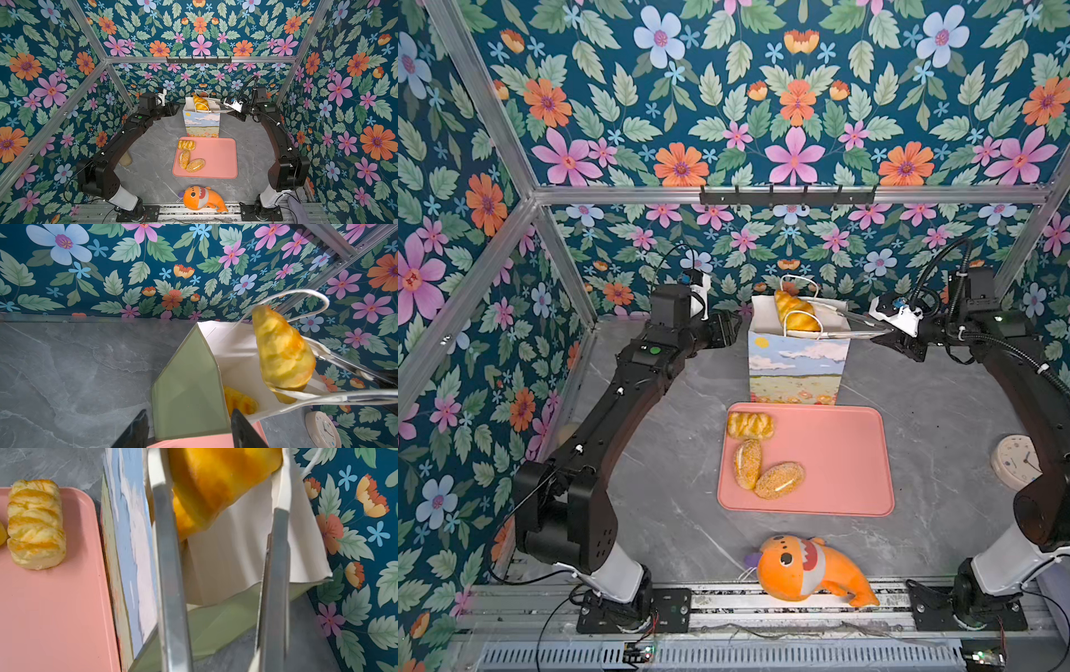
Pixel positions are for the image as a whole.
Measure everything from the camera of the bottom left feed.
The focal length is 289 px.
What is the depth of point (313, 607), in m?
0.537
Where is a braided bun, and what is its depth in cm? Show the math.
Location: (36, 523)
Opposite edges: (34, 479), (38, 570)
Size in the image = sqrt((38 - 34)**2 + (570 - 479)**2) = 91 px
Physical size ~ 11.2 cm
Depth = focal length * physical size / size in the image = 289 * 11.2 / 91 = 35.6 cm
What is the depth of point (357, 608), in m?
0.462
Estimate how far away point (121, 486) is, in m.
0.221
